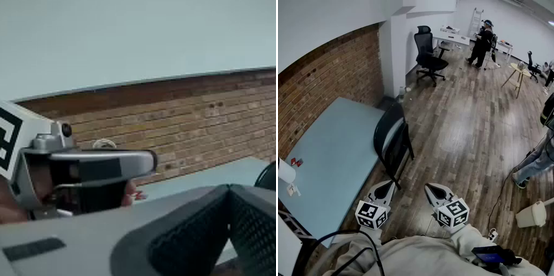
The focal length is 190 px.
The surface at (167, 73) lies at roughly 1.15 metres from the camera.
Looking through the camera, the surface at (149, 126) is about 1.34 metres away.
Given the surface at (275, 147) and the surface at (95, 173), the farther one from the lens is the surface at (275, 147).
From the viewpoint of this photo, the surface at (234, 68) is 1.11 metres away.
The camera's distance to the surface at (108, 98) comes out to 1.34 metres.
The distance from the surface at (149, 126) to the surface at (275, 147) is 1.05 metres.
